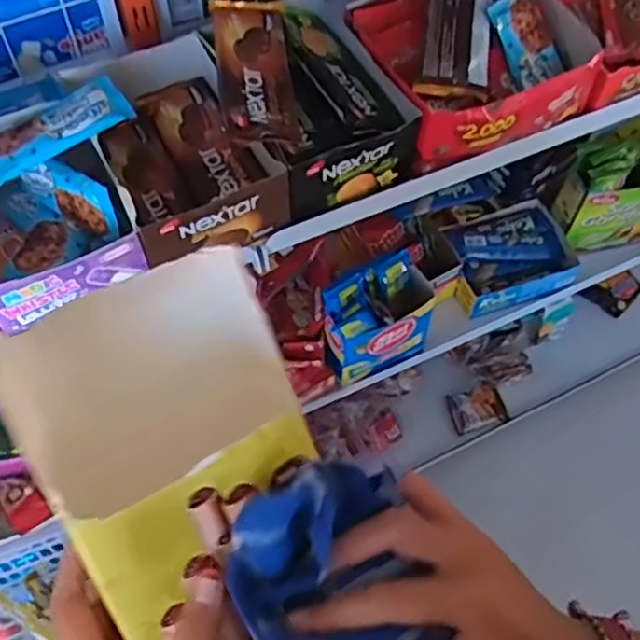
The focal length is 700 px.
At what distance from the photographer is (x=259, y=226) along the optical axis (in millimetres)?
572

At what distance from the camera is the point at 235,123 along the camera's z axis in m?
0.535

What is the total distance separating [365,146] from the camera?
569 mm

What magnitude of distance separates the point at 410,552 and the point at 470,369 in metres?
1.043

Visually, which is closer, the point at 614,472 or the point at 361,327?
the point at 361,327

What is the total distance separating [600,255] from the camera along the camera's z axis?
105.9 centimetres

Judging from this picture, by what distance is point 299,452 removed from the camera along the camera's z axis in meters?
0.329

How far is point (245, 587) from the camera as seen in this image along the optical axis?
0.990 ft

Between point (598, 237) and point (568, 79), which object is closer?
point (568, 79)

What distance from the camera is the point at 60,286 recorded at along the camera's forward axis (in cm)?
51.6

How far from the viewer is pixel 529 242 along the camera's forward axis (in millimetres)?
1021

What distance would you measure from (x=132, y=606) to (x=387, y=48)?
516mm

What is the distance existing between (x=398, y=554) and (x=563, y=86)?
45.6 centimetres

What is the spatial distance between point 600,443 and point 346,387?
1.435 metres

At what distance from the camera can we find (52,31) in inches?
27.02

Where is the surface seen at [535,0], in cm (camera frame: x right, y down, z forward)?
(19.6, -29.2, 63.3)

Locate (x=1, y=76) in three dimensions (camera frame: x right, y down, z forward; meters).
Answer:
(-0.315, -0.241, 0.687)

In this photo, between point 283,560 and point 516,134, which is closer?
point 283,560

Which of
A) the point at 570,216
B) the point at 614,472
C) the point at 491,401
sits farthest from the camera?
the point at 614,472

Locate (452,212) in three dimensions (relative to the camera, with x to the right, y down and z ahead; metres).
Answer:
(0.193, -0.158, 1.018)

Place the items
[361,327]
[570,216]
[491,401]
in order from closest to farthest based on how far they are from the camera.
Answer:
[361,327] → [570,216] → [491,401]

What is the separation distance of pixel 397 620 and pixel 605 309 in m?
1.251

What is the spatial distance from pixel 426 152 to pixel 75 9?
14.81 inches
